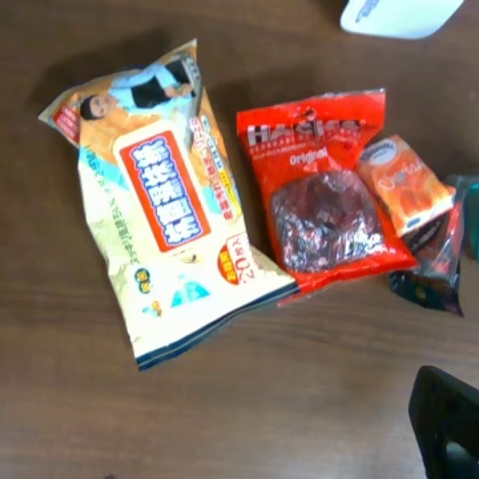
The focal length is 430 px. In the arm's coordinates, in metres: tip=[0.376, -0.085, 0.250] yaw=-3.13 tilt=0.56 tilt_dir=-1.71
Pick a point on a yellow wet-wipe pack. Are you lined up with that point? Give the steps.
Yellow wet-wipe pack: at (190, 274)
Spot straight below the gripper: (170, 313)
Gap right in the image: about 0.015 m
Gap up in the image: about 0.030 m
Image right, in the arm's axes = (cos(yaw), sin(yaw)) = (cos(-3.13), sin(-3.13)) = (-1.000, -0.012)
Image up, in the arm's axes = (-sin(yaw), cos(yaw)) = (0.012, -1.000)
Move = gap right * image right + gap up * image up = 0.015 * (-1.000, -0.012) + 0.030 * (0.012, -1.000) = (-0.015, -0.030) m
Goal = tip + move = (0.376, -0.085) + (-0.015, -0.030) = (0.361, -0.115) m
Distance to move = sqrt((-0.015)^2 + (-0.030)^2) = 0.034 m
Lined up (within 0.02 m)? 0.034 >= 0.02, so no
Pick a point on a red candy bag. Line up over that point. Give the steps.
Red candy bag: at (305, 137)
Spot straight below the gripper: (170, 313)
Gap right in the image: about 0.102 m
Gap up in the image: about 0.136 m
Image right, in the arm's axes = (cos(yaw), sin(yaw)) = (cos(-3.13), sin(-3.13)) = (-1.000, -0.012)
Image up, in the arm's axes = (-sin(yaw), cos(yaw)) = (0.012, -1.000)
Move = gap right * image right + gap up * image up = 0.102 * (-1.000, -0.012) + 0.136 * (0.012, -1.000) = (-0.100, -0.137) m
Goal = tip + move = (0.376, -0.085) + (-0.100, -0.137) = (0.276, -0.222) m
Distance to move = sqrt((-0.100)^2 + (-0.137)^2) = 0.170 m
Lined up to begin with (within 0.02 m)? 0.170 >= 0.02, so no
